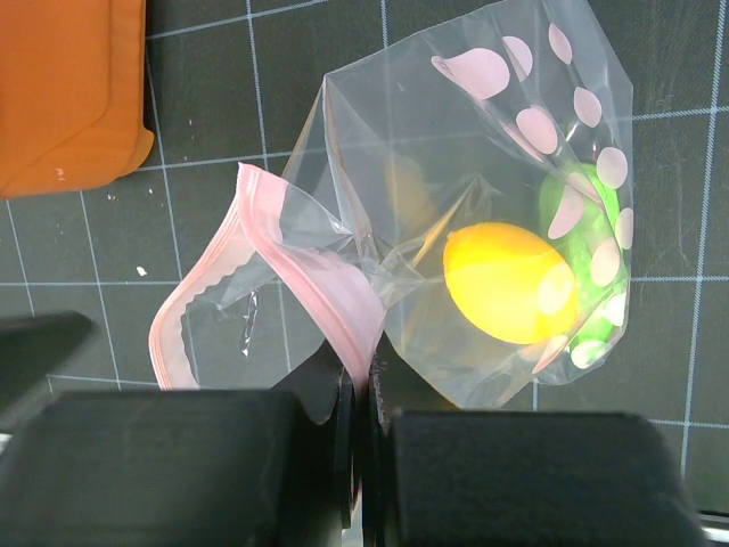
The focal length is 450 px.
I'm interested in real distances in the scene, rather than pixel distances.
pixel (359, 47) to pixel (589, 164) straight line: 19 centimetres
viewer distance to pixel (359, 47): 33 centimetres
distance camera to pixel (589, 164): 30 centimetres
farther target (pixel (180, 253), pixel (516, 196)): pixel (180, 253)
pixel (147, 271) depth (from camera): 43 centimetres
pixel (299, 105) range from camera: 35 centimetres
